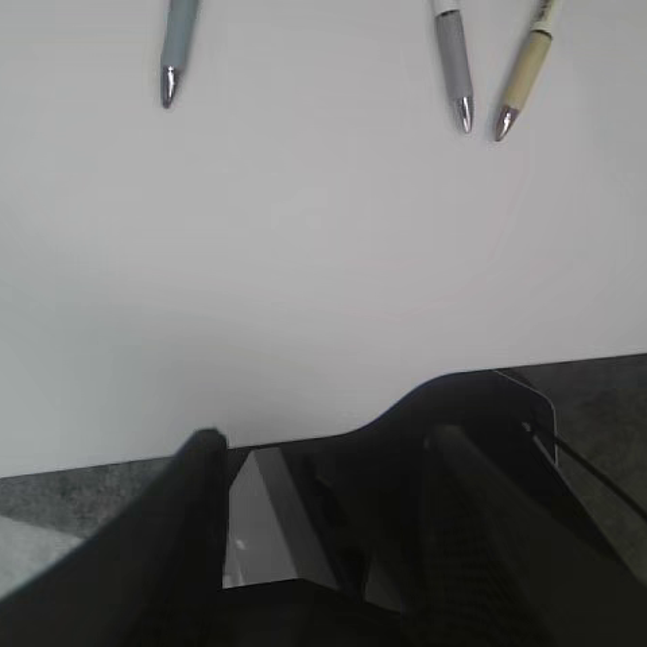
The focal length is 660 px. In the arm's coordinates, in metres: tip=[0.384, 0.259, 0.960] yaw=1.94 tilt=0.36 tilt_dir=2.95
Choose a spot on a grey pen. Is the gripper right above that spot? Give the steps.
Grey pen: pixel (458, 64)
Going straight down, the gripper lands at: (240, 342)
Offset right in the picture ~ 0.101 m
Offset up in the picture ~ 0.131 m
Picture right, in the arm's axes = (cos(yaw), sin(yaw)) = (cos(1.94), sin(1.94)) = (-0.361, 0.933)
Picture up, in the arm's axes = (-sin(yaw), cos(yaw)) = (-0.933, -0.361)
Move = offset right * picture right + offset up * picture up = 0.101 * (-0.361, 0.933) + 0.131 * (-0.933, -0.361) = (-0.159, 0.047) m
Target = tip + move = (0.384, 0.259) + (-0.159, 0.047) = (0.225, 0.306) m
Distance to move = sqrt((-0.159)**2 + 0.047**2) = 0.166 m
Lined up (within 0.02 m)? 0.166 >= 0.02, so no
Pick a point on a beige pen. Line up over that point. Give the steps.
Beige pen: pixel (531, 59)
Going straight down, the gripper lands at: (240, 342)
Offset right in the picture ~ 0.138 m
Offset up in the picture ~ 0.135 m
Picture right, in the arm's axes = (cos(yaw), sin(yaw)) = (cos(1.94), sin(1.94)) = (-0.361, 0.933)
Picture up, in the arm's axes = (-sin(yaw), cos(yaw)) = (-0.933, -0.361)
Move = offset right * picture right + offset up * picture up = 0.138 * (-0.361, 0.933) + 0.135 * (-0.933, -0.361) = (-0.176, 0.080) m
Target = tip + move = (0.384, 0.259) + (-0.176, 0.080) = (0.208, 0.339) m
Distance to move = sqrt((-0.176)**2 + 0.080**2) = 0.193 m
Already lined up (within 0.02 m)? 0.193 >= 0.02, so no
